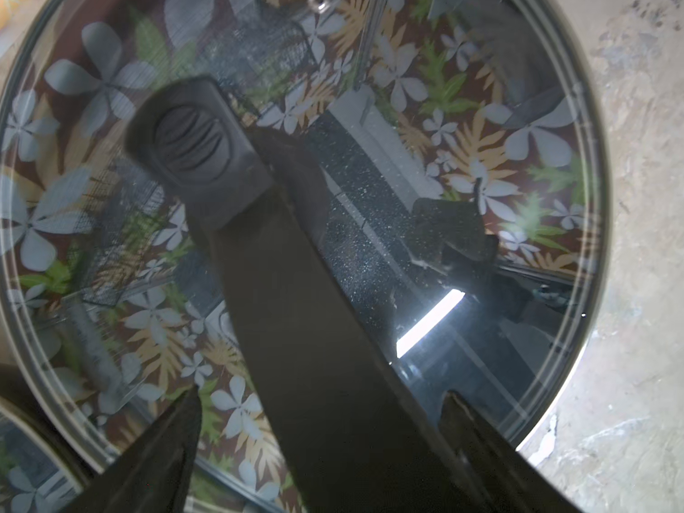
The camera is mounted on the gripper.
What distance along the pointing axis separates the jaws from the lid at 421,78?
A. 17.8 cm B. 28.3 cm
A
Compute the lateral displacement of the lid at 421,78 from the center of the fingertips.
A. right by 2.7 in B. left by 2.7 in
A
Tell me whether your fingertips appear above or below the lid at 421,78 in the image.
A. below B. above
A
